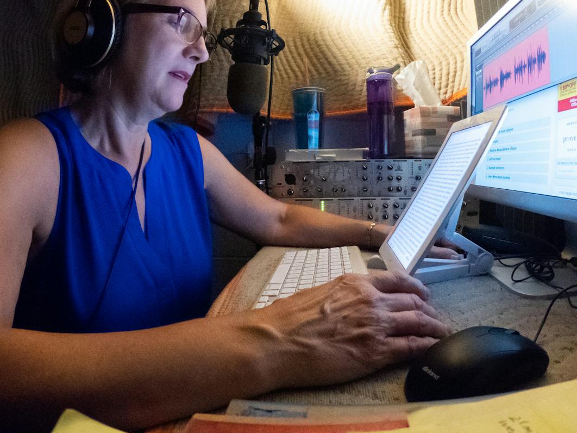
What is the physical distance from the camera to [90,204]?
0.73 metres

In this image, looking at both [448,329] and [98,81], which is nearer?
[448,329]

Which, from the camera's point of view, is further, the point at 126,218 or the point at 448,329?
the point at 126,218

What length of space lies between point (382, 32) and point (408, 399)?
4.69ft

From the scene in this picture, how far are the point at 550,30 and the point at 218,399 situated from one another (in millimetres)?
736

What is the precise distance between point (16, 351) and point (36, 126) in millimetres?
509

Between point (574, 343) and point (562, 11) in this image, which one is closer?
point (574, 343)

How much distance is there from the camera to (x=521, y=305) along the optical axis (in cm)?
57

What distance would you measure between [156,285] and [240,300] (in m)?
0.28

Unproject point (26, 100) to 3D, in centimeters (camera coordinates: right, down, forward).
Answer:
(-114, -51, 165)

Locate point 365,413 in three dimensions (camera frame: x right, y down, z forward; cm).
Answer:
(6, 15, 31)

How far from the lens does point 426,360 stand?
0.36 meters

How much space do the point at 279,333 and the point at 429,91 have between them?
1222 millimetres

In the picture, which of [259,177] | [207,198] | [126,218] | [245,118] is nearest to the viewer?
[126,218]

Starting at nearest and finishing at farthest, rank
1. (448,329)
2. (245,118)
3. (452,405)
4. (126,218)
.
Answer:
1. (452,405)
2. (448,329)
3. (126,218)
4. (245,118)

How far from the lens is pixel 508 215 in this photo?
108 centimetres

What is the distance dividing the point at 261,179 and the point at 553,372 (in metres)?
1.03

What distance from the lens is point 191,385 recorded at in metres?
0.34

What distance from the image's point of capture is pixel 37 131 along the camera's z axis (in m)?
0.70

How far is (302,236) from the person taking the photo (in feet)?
3.34

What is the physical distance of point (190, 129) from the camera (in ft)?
3.64

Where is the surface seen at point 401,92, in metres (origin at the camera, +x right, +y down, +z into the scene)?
(0.41, -0.44, 1.36)

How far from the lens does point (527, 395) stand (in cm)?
30
